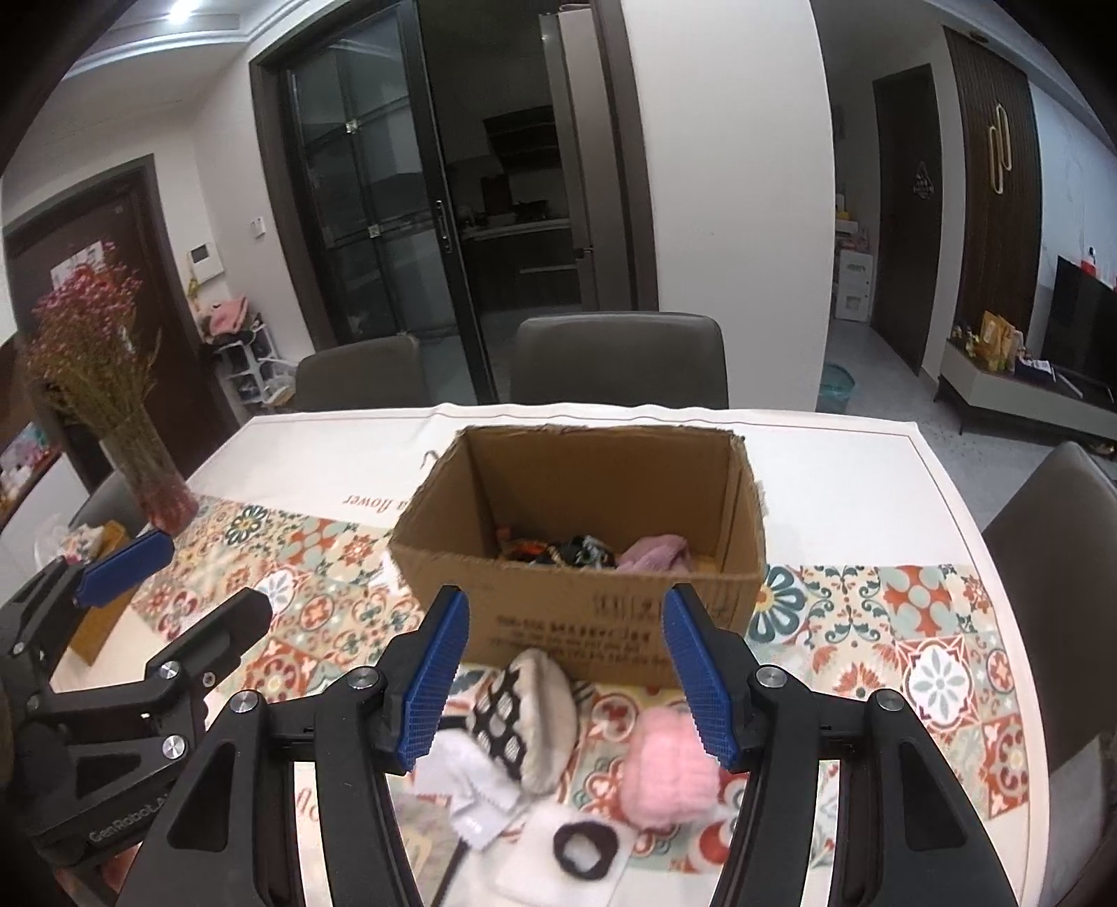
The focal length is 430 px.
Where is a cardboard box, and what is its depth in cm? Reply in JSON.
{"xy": [556, 483], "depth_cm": 38.2}
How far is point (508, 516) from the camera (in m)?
0.42
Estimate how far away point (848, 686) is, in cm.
27.3
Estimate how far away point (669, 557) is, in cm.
35.6
